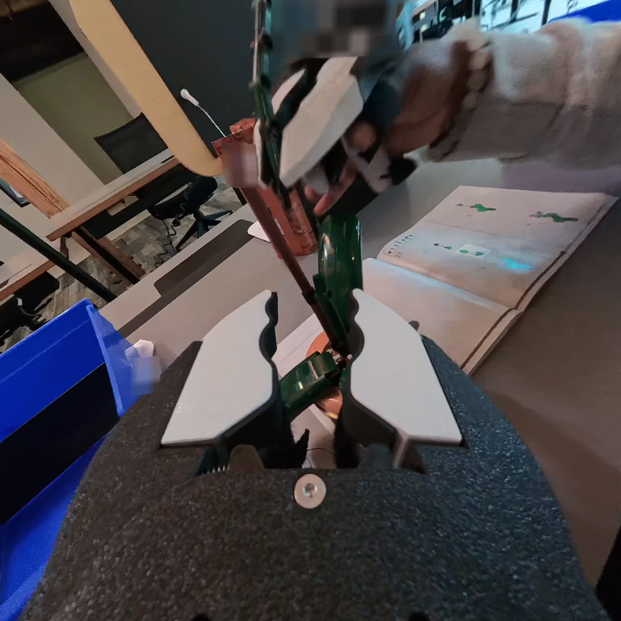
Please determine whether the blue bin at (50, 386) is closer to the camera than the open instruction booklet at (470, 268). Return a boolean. False
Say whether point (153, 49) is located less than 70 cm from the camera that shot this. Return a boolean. True
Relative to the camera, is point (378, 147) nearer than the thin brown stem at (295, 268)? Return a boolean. False
